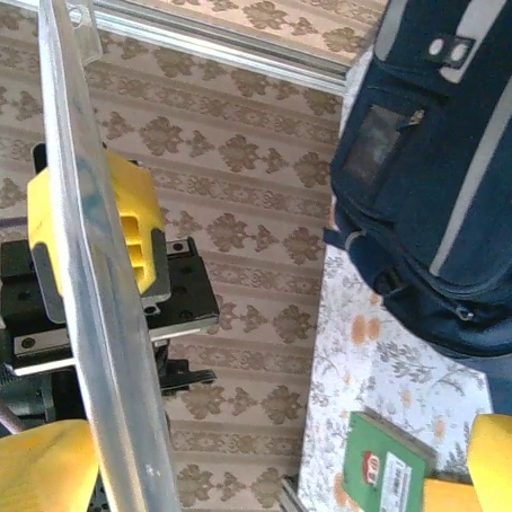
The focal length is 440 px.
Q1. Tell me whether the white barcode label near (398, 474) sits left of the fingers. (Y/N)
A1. N.

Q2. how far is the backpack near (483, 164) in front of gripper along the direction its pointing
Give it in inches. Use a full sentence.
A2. The fingertips would draw level with the backpack near (483, 164) after a forward move of 7.9 inches.

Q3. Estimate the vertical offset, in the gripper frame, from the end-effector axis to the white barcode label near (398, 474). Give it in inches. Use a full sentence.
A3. The gripper's vertical error to the white barcode label near (398, 474), expressed in its own frame, is 11.1 inches down.

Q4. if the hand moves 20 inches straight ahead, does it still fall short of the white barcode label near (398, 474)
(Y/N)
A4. N.

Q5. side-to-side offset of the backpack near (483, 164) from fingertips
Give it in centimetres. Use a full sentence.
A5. The side-to-side move that centers the gripper on the backpack near (483, 164) is 12.7 centimetres to the right.

